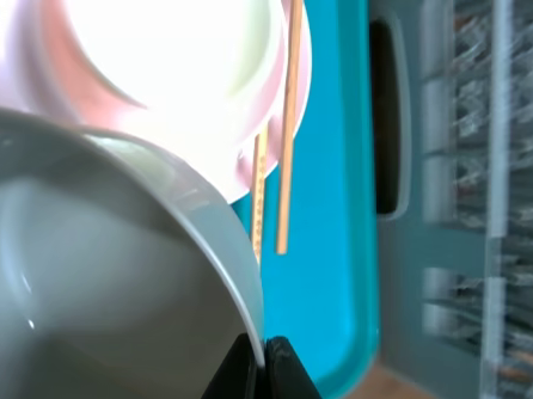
Measured sideways from the fingers, the position of the dish rack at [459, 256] is 14 cm to the right.
The axial distance from the jaws to the dish rack is 16 cm.
Moving straight along its axis, the tool tip reaches the level of the teal tray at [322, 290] after 18 cm.
The TCP must translate sideways to align with the teal tray, by 5 cm to the right.
